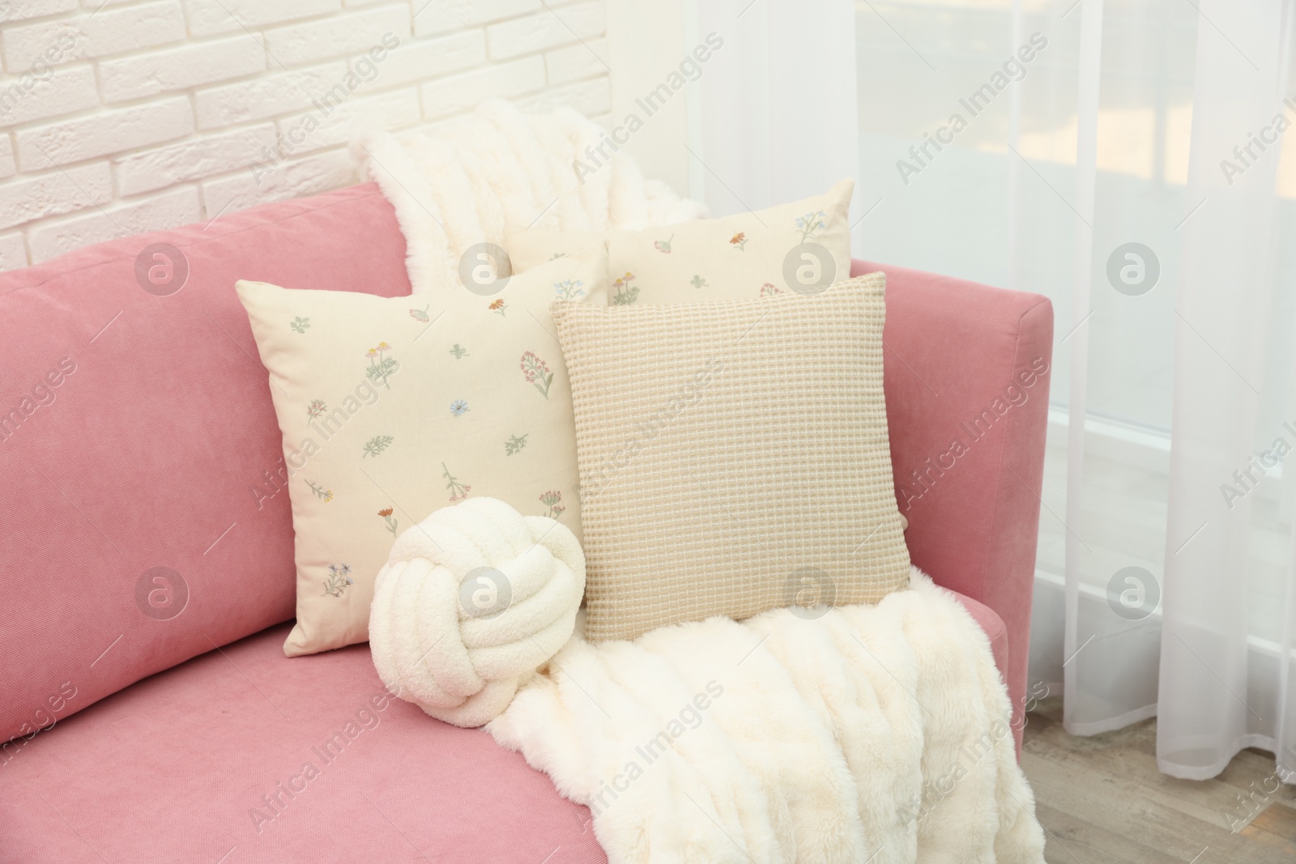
Is the floral embroidered pillow at 410,420's width under 0.2m? Answer: No
Give your best guess for how wide the cream knot pillow at 473,606 is. Answer: 0.26m
Quick one: depth of the beige waffle-knit pillow at 734,457? Answer: 2.17m
What's the range from the camera to the cream knot pillow at 473,606? Answer: 2.01m
